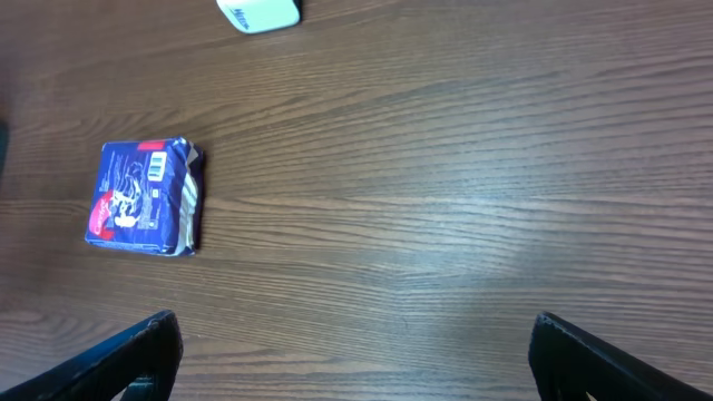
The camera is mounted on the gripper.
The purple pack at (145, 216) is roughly 13 centimeters across.
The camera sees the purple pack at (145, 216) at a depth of 40 centimeters.
